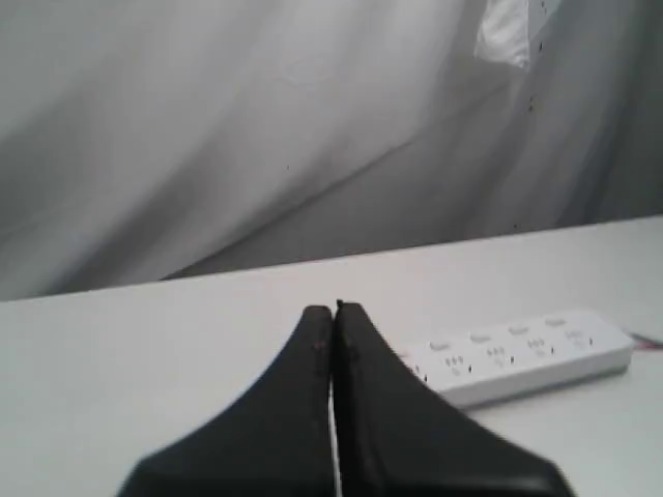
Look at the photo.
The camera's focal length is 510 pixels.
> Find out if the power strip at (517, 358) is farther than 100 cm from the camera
no
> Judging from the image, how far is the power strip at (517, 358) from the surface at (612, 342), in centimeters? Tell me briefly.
As the crow flies, the power strip at (517, 358) to the surface at (612, 342) is 9.4 cm.
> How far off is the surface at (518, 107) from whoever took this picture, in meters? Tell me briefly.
The camera is separated from the surface at (518, 107) by 0.951 m.
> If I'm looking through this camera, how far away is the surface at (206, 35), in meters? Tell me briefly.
In camera coordinates, the surface at (206, 35) has a depth of 0.708 m.
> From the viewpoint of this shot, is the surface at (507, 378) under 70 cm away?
yes
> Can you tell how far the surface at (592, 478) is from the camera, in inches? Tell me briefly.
In camera coordinates, the surface at (592, 478) has a depth of 14.1 in.
